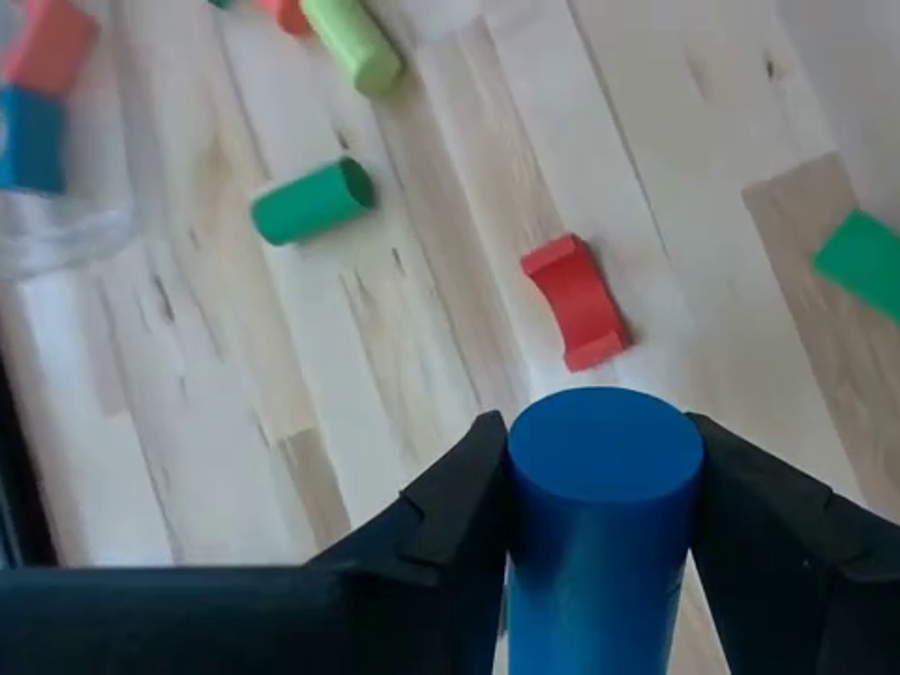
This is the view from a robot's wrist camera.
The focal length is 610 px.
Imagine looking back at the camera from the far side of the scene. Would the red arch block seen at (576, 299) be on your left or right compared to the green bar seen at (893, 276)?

right

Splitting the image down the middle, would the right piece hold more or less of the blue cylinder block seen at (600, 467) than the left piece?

more

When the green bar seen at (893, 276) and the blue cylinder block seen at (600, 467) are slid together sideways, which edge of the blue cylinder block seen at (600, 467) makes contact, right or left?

right

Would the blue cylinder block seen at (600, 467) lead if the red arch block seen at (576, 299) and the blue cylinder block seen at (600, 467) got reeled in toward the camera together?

yes

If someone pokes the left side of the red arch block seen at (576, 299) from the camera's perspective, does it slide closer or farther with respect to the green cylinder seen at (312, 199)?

farther

